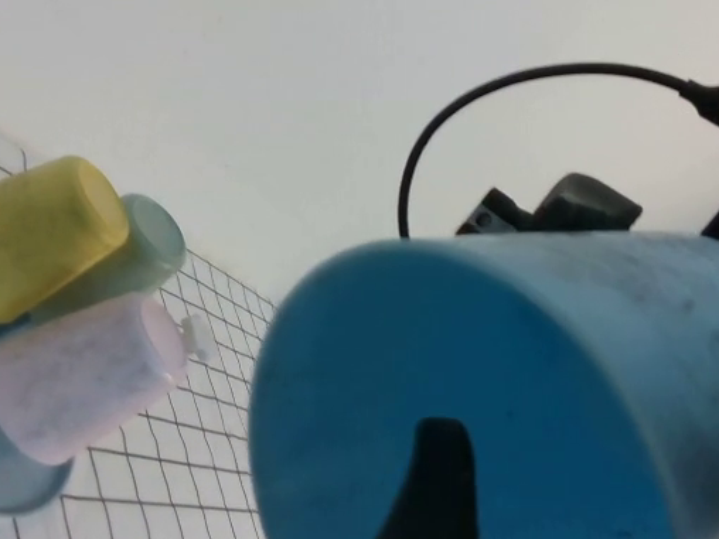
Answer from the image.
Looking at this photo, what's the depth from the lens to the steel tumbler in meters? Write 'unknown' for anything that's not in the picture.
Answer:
unknown
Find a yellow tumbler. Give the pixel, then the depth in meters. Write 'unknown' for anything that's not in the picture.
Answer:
x=23, y=235, 0.437 meters
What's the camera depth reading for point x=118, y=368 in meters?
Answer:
0.427 meters
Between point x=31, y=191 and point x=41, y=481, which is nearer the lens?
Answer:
point x=31, y=191
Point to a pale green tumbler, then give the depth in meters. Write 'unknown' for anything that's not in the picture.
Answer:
x=145, y=238, 0.473 meters
